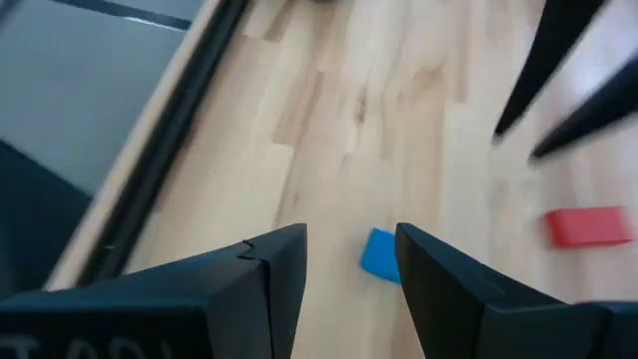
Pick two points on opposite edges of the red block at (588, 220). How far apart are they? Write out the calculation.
Physical size ≈ 3.1 cm
Edge pixels: (588, 208), (590, 244)
Size in pixels = √((590 - 588)² + (244 - 208)²) = 36 px
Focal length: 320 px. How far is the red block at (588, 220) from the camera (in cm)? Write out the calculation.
Depth = focal length · physical size / size in pixels = 320 · 3.1 / 36 = 27.6 cm
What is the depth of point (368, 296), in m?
0.243
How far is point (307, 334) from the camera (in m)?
0.229
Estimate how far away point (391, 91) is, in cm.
32.8
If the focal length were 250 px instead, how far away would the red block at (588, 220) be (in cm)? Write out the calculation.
Depth = focal length · physical size / size in pixels = 250 · 3.1 / 36 = 21.5 cm
